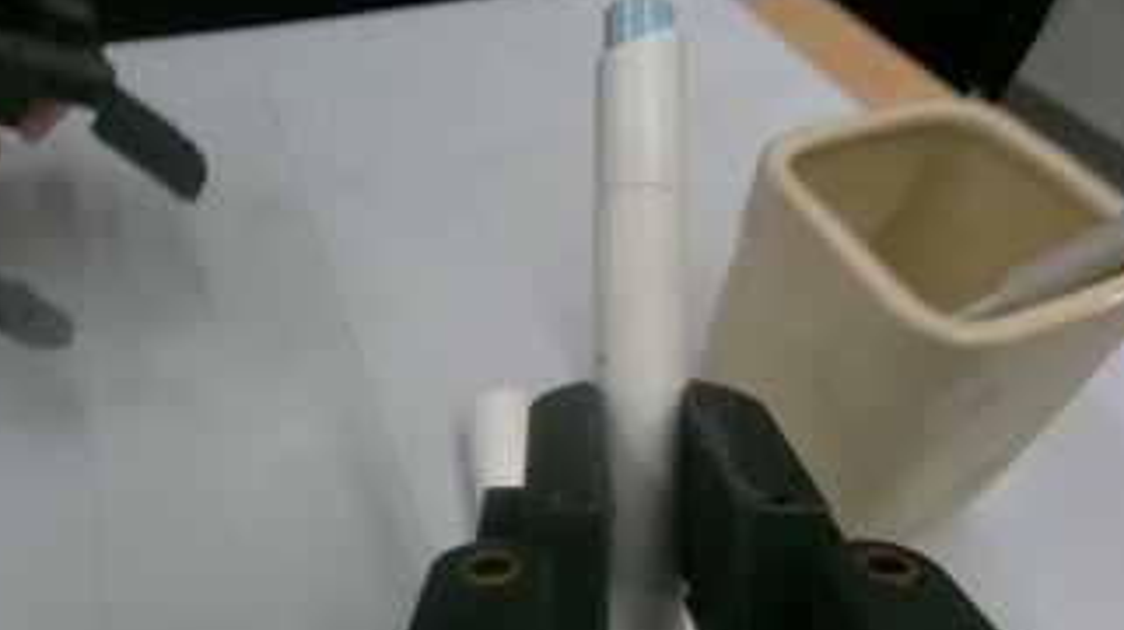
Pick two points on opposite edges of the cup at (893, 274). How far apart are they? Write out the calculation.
Actual span: about 10.3 cm
Edges: (767, 149), (1045, 426)
Span in the image = sqrt((1045 - 767)^2 + (426 - 149)^2) = 392 px
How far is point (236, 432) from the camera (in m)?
0.259
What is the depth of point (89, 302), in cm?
29.1
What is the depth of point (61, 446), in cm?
25.2
